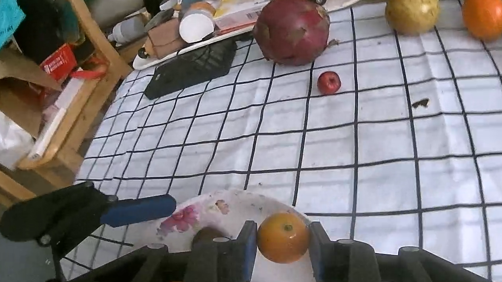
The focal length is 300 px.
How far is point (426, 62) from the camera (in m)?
0.246
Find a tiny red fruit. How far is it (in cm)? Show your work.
Position in the image: (329, 82)
Edges: (324, 71), (332, 94)
Span in the image = √((332 − 324)² + (94 − 71)²) = 24 px
Real span ≈ 2.2 cm
Distance = focal length × real span ÷ span in the image = 300 × 2.2 ÷ 24 = 27.5 cm
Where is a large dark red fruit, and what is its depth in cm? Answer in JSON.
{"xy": [292, 32], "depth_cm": 26.2}
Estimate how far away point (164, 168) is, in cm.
30.8
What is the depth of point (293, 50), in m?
0.273
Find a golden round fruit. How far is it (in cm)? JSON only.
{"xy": [412, 9], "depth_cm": 23.9}
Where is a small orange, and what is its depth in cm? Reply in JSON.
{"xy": [283, 237], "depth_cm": 12.4}
